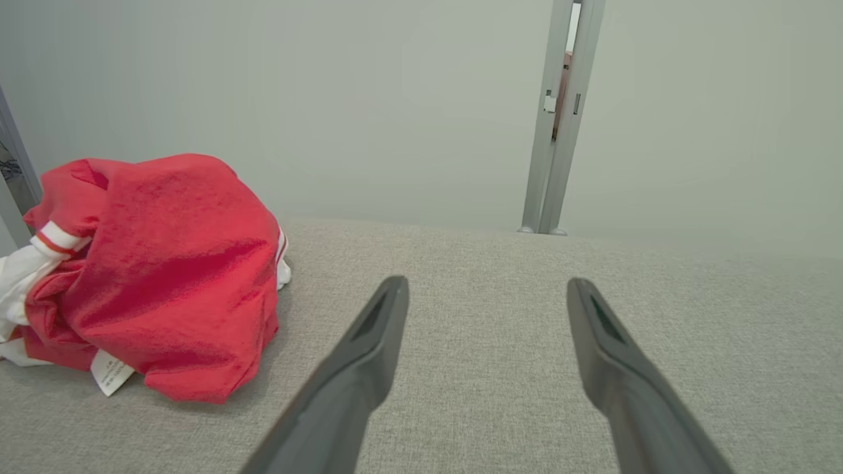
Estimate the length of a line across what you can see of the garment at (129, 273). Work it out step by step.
True size: about 14.6 cm
Edges: (110, 395), (148, 161)
Size in the image = sqrt((148 - 110)^2 + (395 - 161)^2) = 237 px
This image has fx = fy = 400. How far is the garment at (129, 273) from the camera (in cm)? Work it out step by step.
Distance from the camera = focal length * true size / size in the image = 400 * 14.6 / 237 = 24.6 cm
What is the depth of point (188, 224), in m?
0.248
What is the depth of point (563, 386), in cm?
26.1
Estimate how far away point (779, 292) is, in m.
0.395
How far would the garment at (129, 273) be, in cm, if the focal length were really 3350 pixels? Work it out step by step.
Distance from the camera = focal length * true size / size in the image = 3350 * 14.6 / 237 = 206.4 cm
